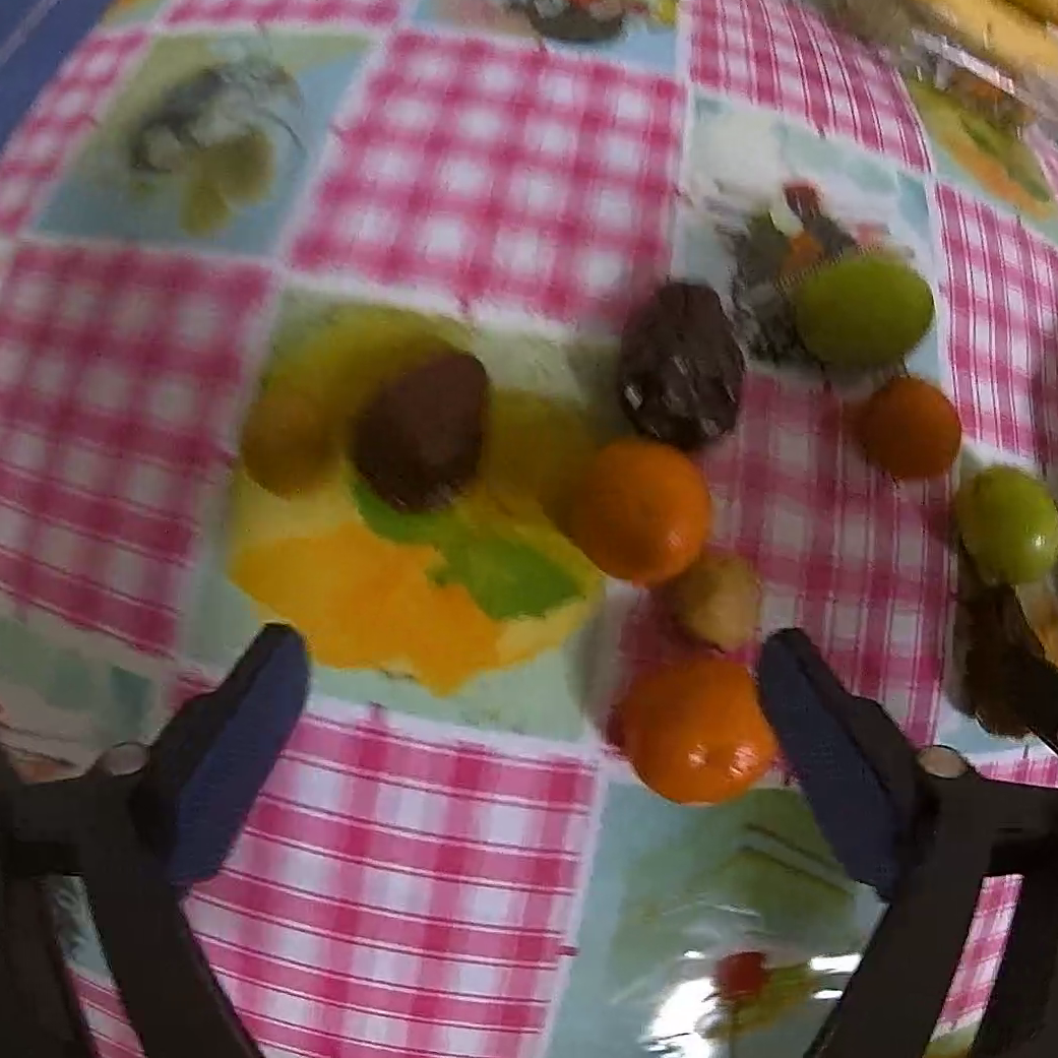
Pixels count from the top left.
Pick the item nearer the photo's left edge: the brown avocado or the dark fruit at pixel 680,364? the brown avocado
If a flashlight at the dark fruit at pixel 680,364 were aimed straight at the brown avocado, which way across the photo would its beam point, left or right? left
